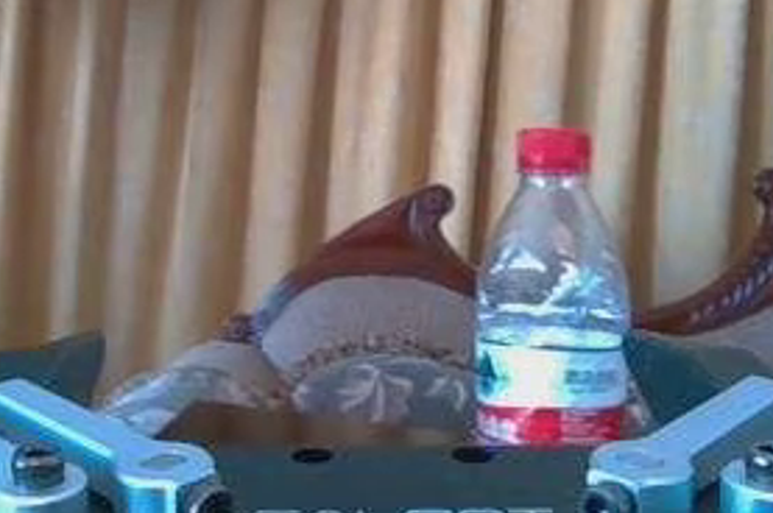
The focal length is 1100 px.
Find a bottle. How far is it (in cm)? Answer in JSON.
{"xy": [556, 319], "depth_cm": 45.4}
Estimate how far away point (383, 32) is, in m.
2.446
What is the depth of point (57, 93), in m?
2.560
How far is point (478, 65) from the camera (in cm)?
240.7
